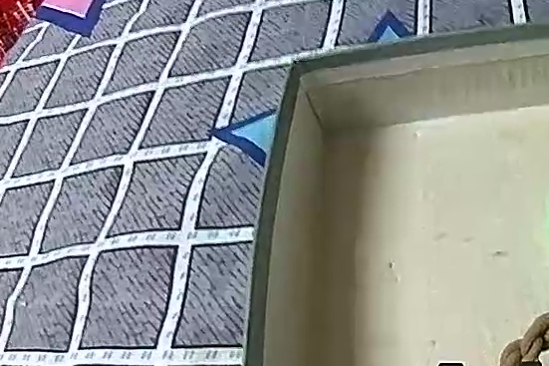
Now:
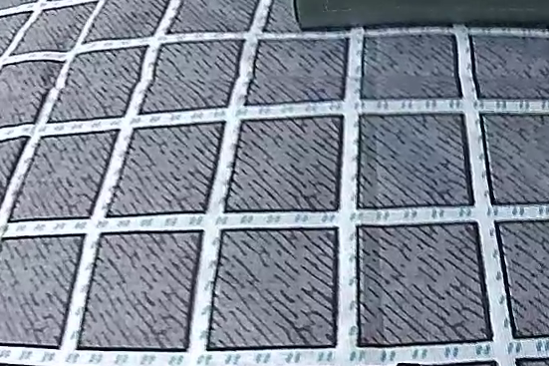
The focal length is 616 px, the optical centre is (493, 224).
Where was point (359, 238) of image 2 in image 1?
out of view
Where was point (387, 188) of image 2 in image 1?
out of view
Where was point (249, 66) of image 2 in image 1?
out of view
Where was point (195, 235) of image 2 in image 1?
out of view
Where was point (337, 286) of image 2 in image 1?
out of view
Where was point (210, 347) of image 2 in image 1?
out of view
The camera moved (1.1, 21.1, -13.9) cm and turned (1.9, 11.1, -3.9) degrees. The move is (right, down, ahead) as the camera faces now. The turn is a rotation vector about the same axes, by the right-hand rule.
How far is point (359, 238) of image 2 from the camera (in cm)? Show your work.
Same point in image 1: out of view, so can't triangulate
Depth by eye ≈ 16.7 cm
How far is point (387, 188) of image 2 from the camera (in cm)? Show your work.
Same point in image 1: out of view, so can't triangulate
Depth by eye ≈ 17.8 cm
